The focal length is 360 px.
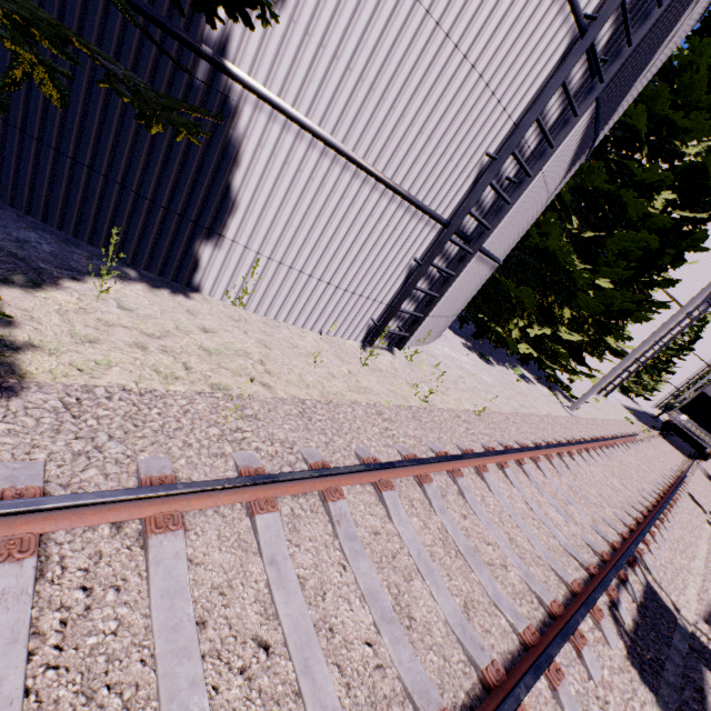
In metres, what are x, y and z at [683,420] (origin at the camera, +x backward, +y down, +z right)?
(-20.11, 3.68, 18.57)

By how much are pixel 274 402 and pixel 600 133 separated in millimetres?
9206

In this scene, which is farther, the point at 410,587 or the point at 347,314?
the point at 347,314

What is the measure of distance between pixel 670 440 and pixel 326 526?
2752 cm

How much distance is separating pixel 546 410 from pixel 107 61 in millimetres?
12705

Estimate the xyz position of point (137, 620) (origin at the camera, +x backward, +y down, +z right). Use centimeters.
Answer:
(-205, 153, -126)

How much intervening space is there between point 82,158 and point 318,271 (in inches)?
129

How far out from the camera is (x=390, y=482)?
4.05m

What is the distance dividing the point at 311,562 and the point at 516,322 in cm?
1144

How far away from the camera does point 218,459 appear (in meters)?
3.15

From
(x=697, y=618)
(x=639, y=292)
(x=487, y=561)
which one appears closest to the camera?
(x=487, y=561)

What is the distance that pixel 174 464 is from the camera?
9.50 ft

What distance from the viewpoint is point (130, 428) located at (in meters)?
2.99

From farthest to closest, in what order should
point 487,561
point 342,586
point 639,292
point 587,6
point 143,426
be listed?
point 639,292 > point 587,6 > point 487,561 > point 143,426 > point 342,586

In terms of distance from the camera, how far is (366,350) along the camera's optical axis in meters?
7.28

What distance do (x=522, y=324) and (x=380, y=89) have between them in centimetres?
952

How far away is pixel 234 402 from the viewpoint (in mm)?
4000

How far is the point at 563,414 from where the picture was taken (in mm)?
12438

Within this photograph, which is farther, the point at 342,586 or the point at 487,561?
the point at 487,561

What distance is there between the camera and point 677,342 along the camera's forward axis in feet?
90.3

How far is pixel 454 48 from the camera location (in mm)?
4520

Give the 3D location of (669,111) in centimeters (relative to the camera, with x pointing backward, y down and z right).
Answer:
(-977, -670, 862)

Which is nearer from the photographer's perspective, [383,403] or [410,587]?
[410,587]
